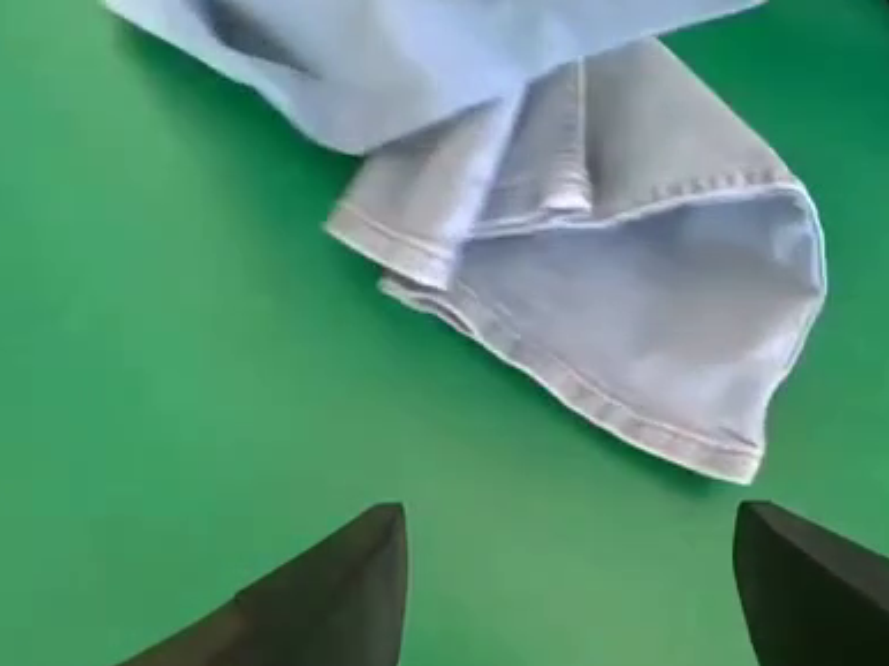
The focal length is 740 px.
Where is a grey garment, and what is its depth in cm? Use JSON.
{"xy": [636, 254], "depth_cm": 42.1}
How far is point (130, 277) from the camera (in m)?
0.40
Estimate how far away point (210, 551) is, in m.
0.36
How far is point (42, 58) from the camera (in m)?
0.43
